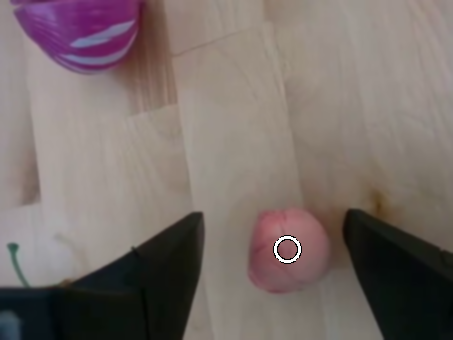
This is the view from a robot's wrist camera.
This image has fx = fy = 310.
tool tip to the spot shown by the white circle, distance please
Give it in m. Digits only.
0.014
